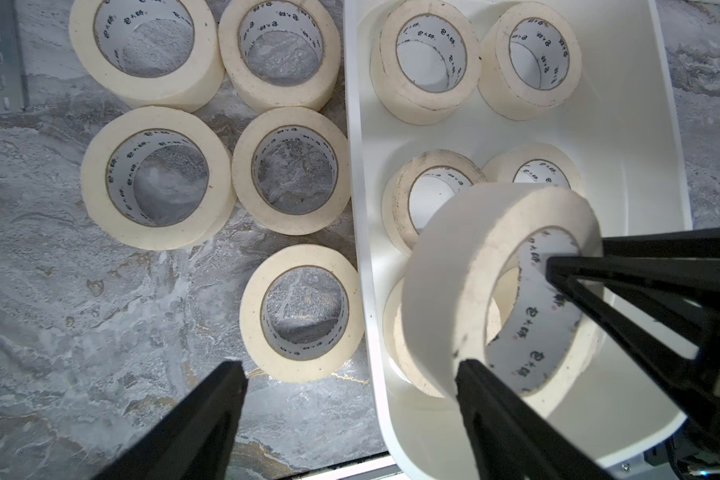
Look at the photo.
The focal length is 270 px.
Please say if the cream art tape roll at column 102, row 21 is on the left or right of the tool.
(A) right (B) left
(B)
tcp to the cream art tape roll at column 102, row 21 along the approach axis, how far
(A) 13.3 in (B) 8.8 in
(B)
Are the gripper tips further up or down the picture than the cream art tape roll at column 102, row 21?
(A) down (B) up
(A)
